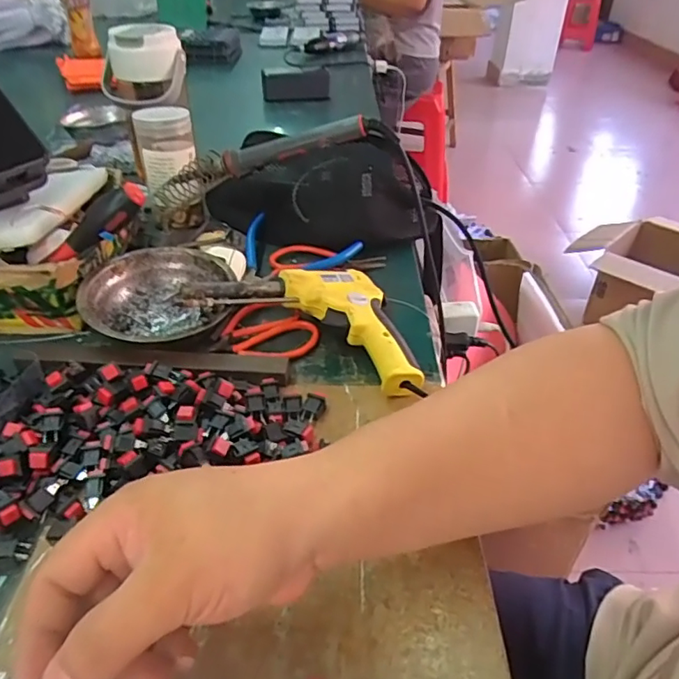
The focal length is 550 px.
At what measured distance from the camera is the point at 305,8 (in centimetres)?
152.1

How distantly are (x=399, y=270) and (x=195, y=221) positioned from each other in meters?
0.239

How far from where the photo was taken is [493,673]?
271 millimetres

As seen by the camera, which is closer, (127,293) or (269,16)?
(127,293)

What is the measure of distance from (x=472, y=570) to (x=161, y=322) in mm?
306

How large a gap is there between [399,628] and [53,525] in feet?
0.673

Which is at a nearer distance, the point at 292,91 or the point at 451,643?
the point at 451,643

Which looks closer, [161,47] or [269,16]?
[161,47]

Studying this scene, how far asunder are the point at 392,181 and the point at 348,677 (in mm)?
478

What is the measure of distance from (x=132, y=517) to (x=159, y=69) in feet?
1.838

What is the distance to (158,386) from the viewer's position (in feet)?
1.274

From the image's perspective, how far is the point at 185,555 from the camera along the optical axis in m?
0.204

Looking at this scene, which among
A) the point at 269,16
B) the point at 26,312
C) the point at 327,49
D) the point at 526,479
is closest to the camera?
the point at 526,479

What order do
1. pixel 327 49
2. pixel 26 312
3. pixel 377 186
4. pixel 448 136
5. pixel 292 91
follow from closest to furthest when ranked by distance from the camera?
pixel 26 312, pixel 377 186, pixel 292 91, pixel 327 49, pixel 448 136

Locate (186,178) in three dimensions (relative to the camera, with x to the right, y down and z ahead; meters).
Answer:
(-0.147, -0.155, 0.524)

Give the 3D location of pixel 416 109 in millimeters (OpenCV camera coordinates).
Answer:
(279, -832, 1980)

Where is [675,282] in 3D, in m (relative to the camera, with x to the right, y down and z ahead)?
(0.873, -0.148, 1.422)

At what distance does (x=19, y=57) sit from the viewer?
4.496 ft

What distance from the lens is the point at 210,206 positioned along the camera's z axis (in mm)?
619

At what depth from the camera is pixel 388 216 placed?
0.581 metres

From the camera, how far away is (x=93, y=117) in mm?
795

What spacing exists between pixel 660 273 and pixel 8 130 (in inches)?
58.82

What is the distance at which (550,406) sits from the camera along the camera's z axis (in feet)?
0.925
